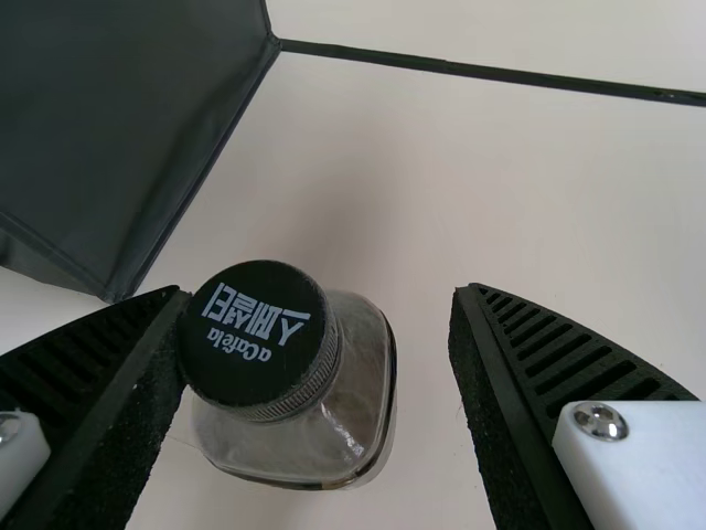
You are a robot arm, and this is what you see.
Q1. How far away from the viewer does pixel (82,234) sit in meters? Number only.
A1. 0.263

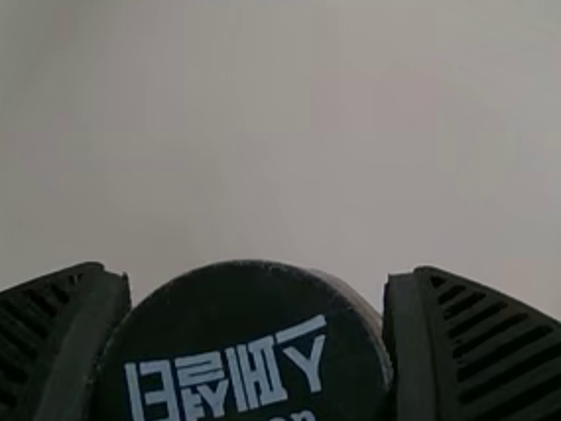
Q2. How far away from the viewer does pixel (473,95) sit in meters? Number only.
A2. 0.342

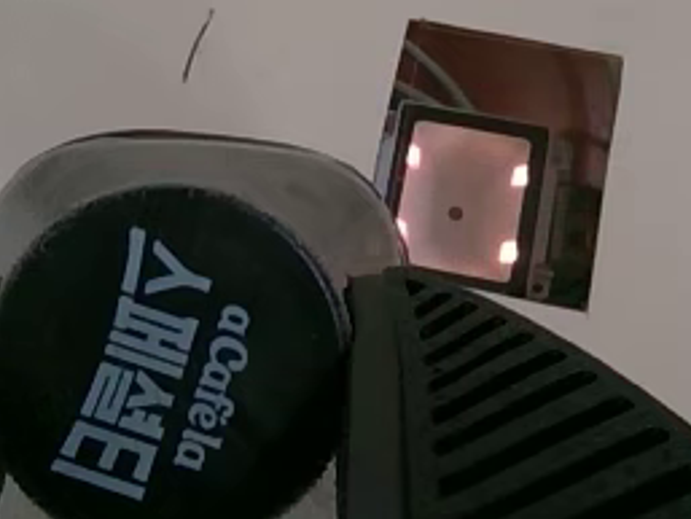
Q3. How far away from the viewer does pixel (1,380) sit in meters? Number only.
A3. 0.108

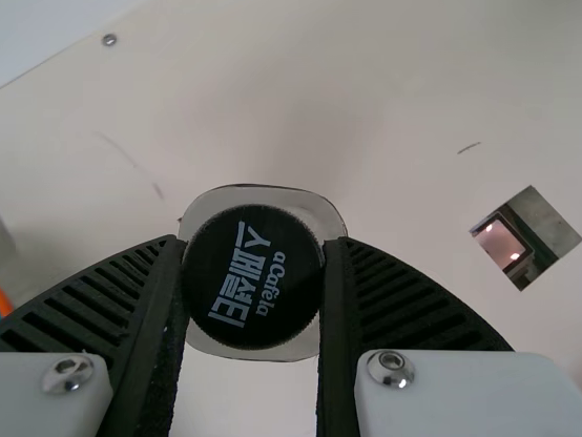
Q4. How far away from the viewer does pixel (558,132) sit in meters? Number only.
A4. 0.362

